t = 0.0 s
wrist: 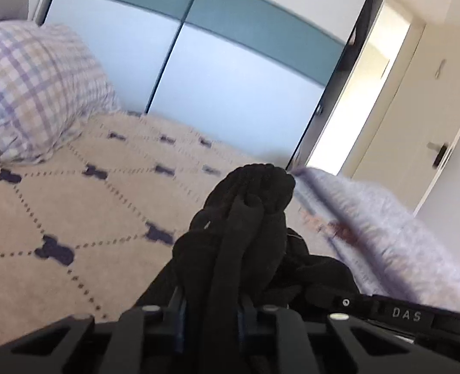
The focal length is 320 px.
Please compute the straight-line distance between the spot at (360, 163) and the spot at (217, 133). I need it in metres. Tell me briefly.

Around 1.429 metres, point to point.

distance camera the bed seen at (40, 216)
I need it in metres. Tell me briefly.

Around 0.443 metres.

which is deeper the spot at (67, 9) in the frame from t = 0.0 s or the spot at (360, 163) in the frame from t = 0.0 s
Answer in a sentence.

The more distant is the spot at (360, 163) in the frame from t = 0.0 s.

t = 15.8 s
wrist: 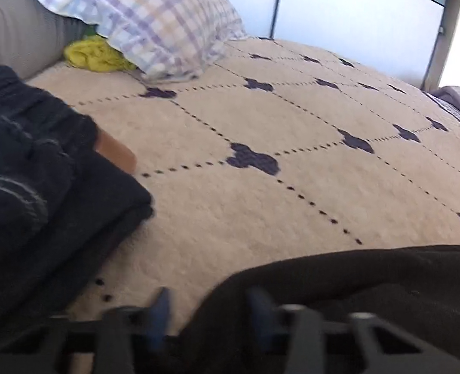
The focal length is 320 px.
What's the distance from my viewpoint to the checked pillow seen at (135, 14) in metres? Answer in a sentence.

I'd estimate 0.488 metres.

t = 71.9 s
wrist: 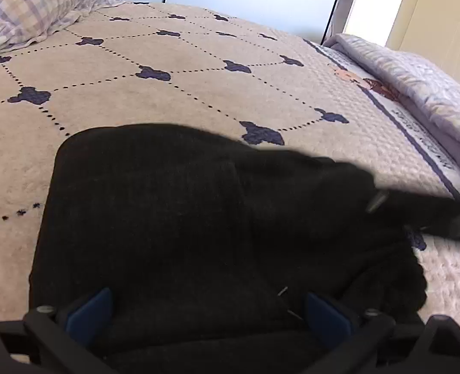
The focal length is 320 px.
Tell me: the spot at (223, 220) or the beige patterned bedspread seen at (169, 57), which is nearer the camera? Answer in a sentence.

The spot at (223, 220) sits closer.

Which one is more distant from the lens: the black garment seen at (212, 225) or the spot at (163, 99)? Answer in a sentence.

It would be the spot at (163, 99).

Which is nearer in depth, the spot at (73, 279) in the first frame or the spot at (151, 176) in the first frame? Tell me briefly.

Closer: the spot at (73, 279) in the first frame

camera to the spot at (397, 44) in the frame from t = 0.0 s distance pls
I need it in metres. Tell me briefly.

2.379 metres or so.

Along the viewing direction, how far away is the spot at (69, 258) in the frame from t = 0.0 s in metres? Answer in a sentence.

The depth is 0.397 metres.

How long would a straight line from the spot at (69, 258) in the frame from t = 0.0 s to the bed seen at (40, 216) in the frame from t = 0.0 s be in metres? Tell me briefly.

Around 0.105 metres.

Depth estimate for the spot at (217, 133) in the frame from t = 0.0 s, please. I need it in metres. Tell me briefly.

Roughly 1.717 metres.

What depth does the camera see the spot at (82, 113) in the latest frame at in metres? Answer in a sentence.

The camera is 0.339 metres from the spot at (82, 113) in the latest frame.

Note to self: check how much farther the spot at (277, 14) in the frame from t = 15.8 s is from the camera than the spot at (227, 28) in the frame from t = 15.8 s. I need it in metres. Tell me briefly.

Close to 0.539 metres.

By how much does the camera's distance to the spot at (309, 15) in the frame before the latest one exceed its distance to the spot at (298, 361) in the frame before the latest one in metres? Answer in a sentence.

It's 1.296 metres farther away.

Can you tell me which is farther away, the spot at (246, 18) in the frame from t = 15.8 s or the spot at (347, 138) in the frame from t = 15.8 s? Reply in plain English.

Looks like the spot at (246, 18) in the frame from t = 15.8 s.

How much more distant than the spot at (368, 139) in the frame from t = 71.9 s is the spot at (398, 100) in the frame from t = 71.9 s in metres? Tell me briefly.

Looks like 0.298 metres.

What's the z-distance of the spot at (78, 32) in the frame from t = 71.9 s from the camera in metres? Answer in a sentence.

I'd say 0.615 metres.

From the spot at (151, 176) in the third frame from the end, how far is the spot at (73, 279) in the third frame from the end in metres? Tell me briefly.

Roughly 0.405 metres in a straight line.

